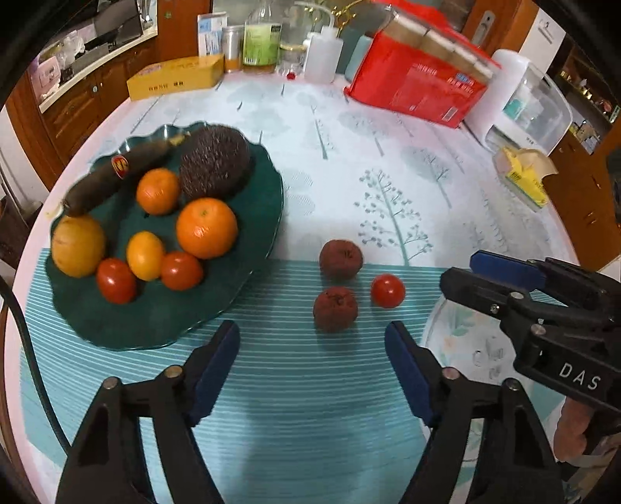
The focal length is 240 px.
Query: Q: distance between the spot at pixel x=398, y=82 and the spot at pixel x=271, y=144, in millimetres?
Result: approx. 262mm
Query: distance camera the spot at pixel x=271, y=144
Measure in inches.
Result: approx. 9.9in
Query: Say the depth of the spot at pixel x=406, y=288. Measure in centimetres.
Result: approx. 19.6cm
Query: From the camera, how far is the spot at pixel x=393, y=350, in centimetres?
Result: approx. 10.0cm
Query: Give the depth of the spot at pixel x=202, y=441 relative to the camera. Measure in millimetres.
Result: approx. 115mm
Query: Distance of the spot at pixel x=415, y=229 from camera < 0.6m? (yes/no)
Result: yes
